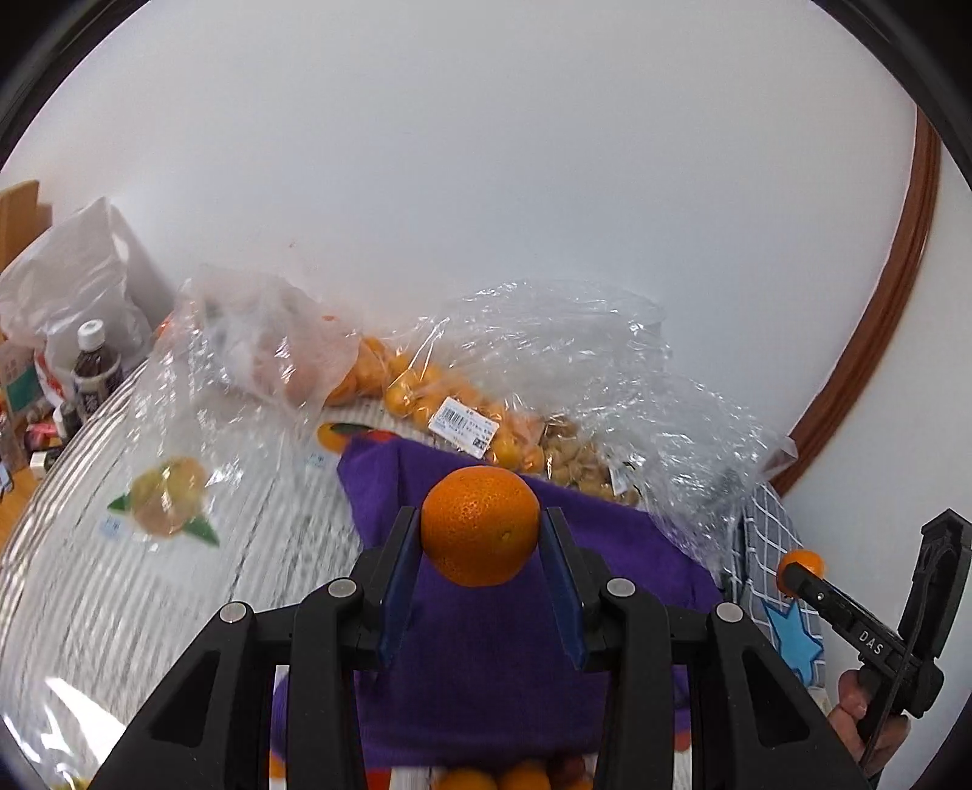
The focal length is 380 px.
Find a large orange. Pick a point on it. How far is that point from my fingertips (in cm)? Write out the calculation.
Where the fingertips would meet: pixel (479, 518), depth ≈ 13.1 cm
Large orange: pixel (480, 514), depth ≈ 11.0 cm
Ahead = object depth − fingertip depth = 11.0 − 13.1 = -2.1 cm
Right of the fingertips ≈ 0.0 cm
Down from the fingertips ≈ -0.7 cm
Total distance = √(ahead² + right² + down²) = √((-2.1)² + 0.0² + (-0.7)²) = 2.2 cm
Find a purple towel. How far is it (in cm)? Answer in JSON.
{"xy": [480, 684], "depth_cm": 18.6}
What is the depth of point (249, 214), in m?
0.313
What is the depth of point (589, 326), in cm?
38.3
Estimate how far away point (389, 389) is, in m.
0.350
